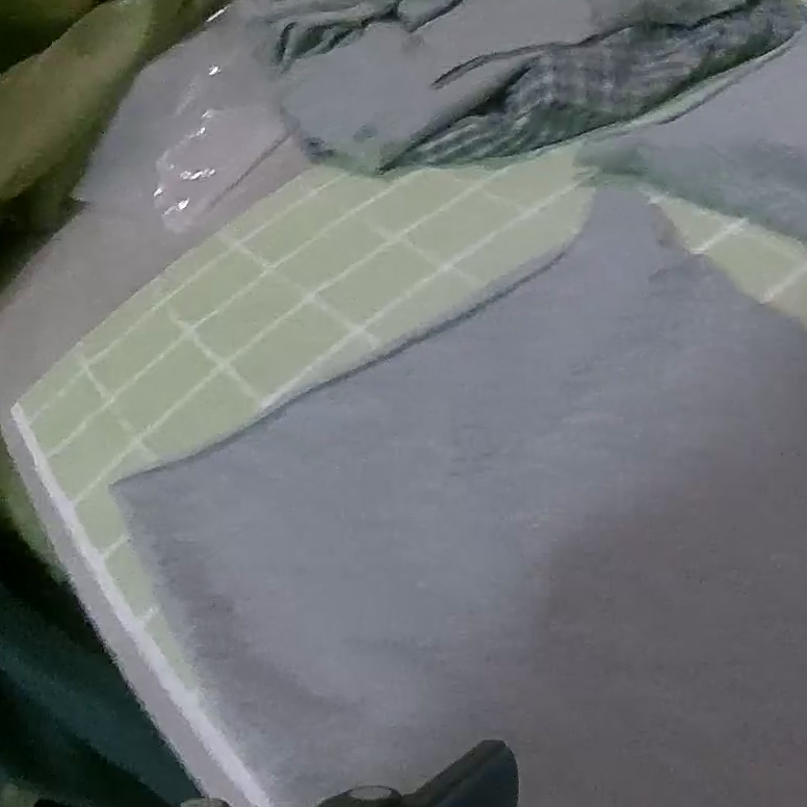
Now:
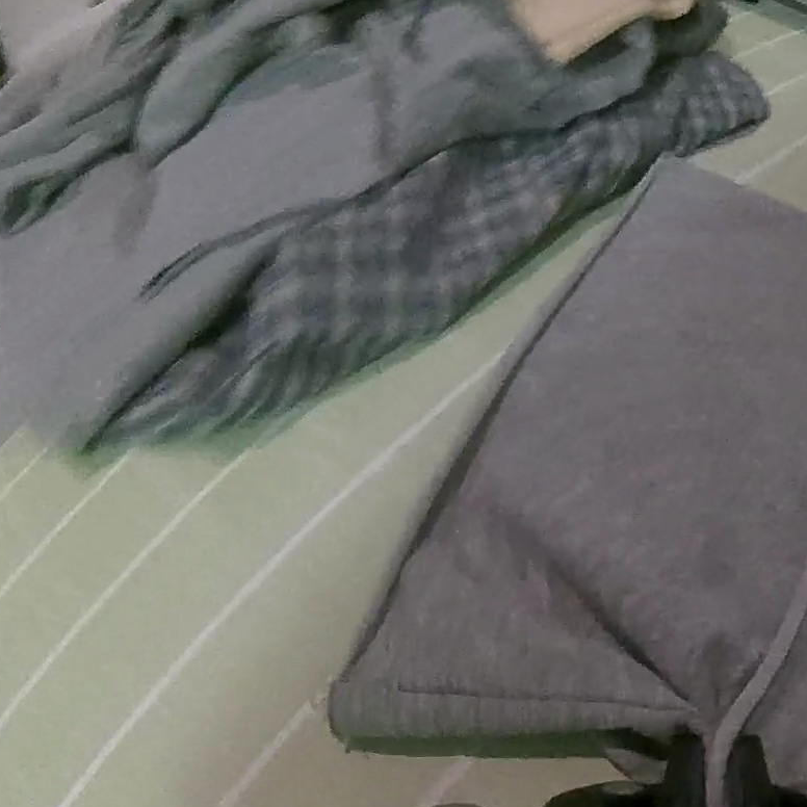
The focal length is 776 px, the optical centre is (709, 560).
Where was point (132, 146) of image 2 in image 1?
[396, 16]
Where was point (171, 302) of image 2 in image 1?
[459, 86]
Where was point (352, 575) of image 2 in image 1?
[593, 209]
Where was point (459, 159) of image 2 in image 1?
[637, 33]
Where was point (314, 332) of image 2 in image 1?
[563, 101]
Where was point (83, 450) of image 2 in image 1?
[380, 171]
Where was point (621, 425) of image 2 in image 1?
[748, 155]
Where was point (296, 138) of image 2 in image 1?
[538, 9]
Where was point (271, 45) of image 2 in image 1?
out of view
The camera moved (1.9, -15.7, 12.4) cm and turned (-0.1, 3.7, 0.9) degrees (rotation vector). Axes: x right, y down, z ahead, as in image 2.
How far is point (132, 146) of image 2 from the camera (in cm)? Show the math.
Same point in image 1: (396, 16)
Lens distortion: too large to triangulate
Depth ≈ 21.4 cm
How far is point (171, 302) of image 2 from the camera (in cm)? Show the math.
Same point in image 1: (459, 86)
Lens distortion: too large to triangulate
Depth ≈ 19.0 cm
